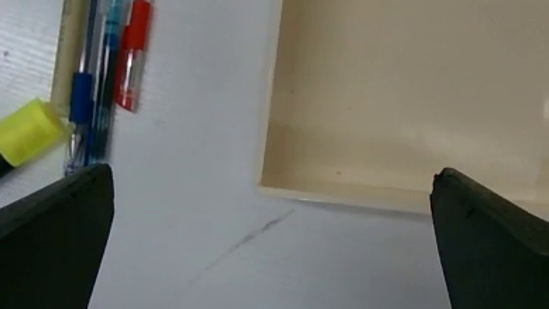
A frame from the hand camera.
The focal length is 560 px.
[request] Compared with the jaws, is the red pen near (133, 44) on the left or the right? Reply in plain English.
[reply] Relative to the gripper, the red pen near (133, 44) is on the left.
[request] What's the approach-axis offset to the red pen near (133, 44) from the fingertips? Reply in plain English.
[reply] For the fingertips to be even with the red pen near (133, 44), the arm must advance 15.7 cm.
